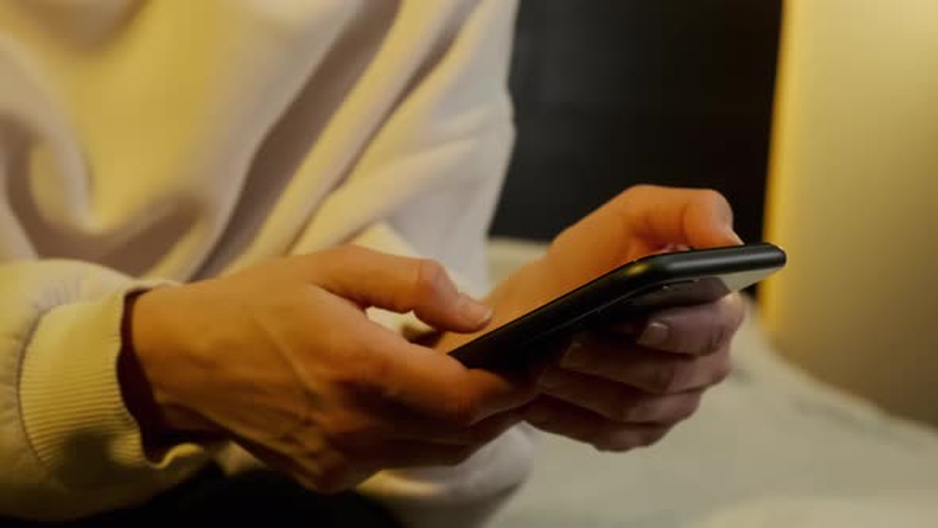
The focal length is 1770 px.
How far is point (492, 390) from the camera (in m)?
0.608
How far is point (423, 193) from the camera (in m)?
0.784
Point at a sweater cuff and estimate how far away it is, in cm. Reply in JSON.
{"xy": [86, 398], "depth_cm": 66.0}
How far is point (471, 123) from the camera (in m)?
0.798
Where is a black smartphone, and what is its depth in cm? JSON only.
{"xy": [625, 301], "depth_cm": 56.2}
